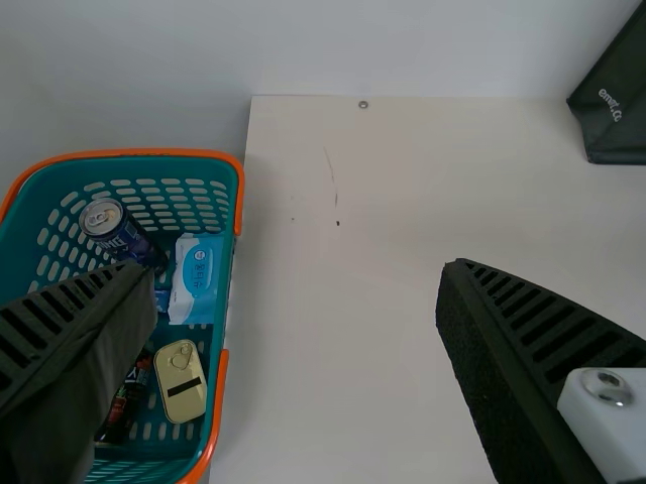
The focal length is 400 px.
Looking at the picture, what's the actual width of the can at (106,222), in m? 0.051m
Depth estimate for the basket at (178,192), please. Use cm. 55.4cm
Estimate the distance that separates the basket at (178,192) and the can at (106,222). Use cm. 10.4cm
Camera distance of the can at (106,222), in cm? 48.6cm
